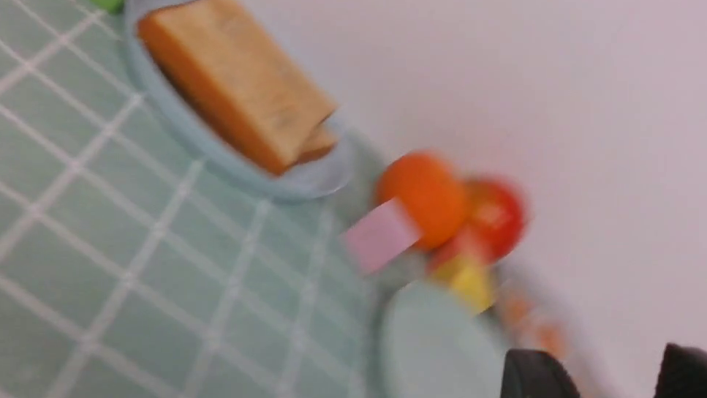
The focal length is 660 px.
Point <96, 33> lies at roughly 41.3 centimetres from the camera.
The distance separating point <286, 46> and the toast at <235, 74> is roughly 15.2 centimetres.
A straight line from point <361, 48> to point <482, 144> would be 13.5 centimetres long.
